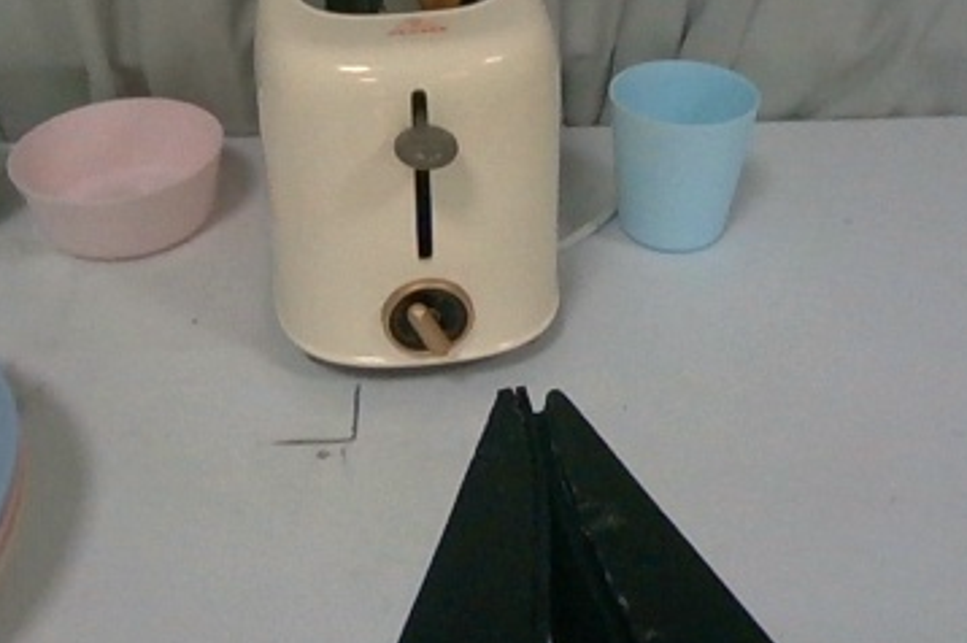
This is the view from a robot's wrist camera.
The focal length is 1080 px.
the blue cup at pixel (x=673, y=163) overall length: 0.106m
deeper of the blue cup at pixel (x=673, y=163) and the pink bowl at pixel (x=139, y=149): the pink bowl
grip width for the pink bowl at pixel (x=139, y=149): 0.113m
